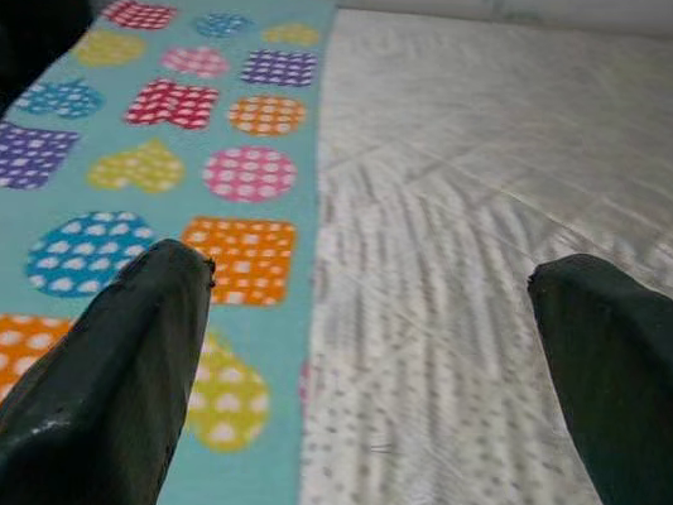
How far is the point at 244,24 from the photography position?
1.10 meters

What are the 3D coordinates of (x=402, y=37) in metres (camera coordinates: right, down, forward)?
(0.147, -0.483, 1.154)

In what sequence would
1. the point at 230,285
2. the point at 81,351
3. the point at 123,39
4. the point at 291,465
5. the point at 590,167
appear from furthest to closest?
the point at 123,39
the point at 590,167
the point at 230,285
the point at 291,465
the point at 81,351

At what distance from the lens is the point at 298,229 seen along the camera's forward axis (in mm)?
648

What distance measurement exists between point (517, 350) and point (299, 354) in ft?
0.73

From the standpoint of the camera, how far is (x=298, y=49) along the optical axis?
1.04m

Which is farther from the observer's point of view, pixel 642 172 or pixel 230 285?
pixel 642 172

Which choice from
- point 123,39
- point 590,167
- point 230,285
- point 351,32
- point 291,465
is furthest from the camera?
point 351,32

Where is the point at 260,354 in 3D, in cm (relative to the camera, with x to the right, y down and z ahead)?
(-7.4, 9.9, 50.4)

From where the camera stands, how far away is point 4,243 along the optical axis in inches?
23.14

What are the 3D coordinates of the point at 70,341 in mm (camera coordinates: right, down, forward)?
(-34, 11, 65)

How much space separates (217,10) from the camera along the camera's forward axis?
44.81 inches

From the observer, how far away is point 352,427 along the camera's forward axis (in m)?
0.46

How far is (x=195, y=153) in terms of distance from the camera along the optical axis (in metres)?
0.75

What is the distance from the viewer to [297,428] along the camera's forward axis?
45.0cm

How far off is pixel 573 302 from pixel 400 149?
737mm

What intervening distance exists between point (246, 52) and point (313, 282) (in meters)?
0.61

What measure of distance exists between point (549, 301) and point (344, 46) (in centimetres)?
108.2

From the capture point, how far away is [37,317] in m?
0.52

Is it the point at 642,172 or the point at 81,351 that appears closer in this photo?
the point at 81,351

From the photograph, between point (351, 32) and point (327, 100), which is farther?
point (351, 32)

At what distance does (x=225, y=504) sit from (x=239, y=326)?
6.92 inches

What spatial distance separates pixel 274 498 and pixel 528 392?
257mm
